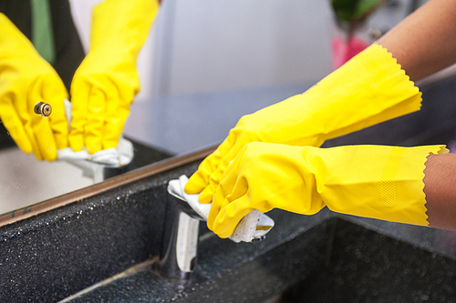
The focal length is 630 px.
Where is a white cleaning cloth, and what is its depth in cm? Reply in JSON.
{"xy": [243, 227], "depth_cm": 69.6}
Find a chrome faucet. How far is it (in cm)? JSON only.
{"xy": [179, 240], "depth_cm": 83.3}
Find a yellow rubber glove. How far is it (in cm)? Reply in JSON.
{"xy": [324, 182], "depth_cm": 64.8}
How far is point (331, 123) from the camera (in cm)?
80.4
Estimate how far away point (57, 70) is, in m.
0.786
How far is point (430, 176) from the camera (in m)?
0.604
